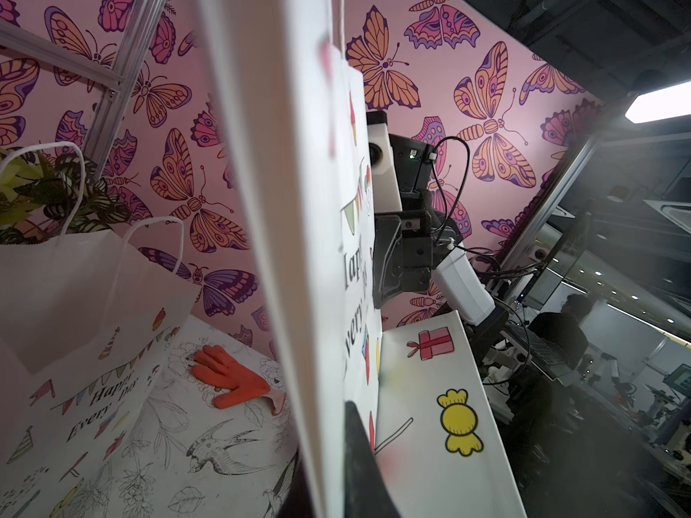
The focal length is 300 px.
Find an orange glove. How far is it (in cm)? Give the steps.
Location: (217, 369)
Edges: (218, 408), (248, 369)
Size in the image = sqrt((248 - 218)^2 + (408 - 369)^2) = 49 px
Physical size: about 9.8 cm
Depth = focal length * physical size / size in the image = 300 * 9.8 / 49 = 60.0 cm
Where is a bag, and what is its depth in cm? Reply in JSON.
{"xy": [59, 316], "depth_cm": 35.5}
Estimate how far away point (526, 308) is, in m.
0.654
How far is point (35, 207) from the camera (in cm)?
46.0
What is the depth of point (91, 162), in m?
0.515
